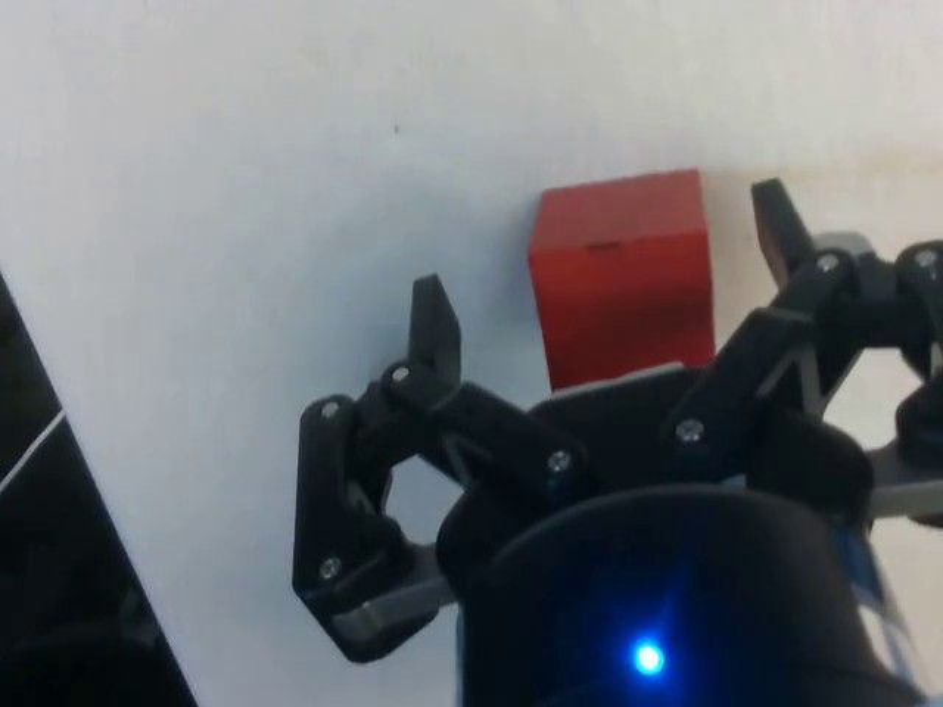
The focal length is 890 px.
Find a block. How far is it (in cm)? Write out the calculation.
Location: (624, 273)
Endpoints: (534, 292), (710, 264)
Apparent span = sqrt((710 - 534)^2 + (292 - 264)^2) = 178 px
Real span ≈ 4.8 cm
Depth = focal length * real span / apparent span = 890 * 4.8 / 178 = 24.0 cm
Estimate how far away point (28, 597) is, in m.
1.576
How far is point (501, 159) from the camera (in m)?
0.286
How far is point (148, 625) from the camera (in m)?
1.591
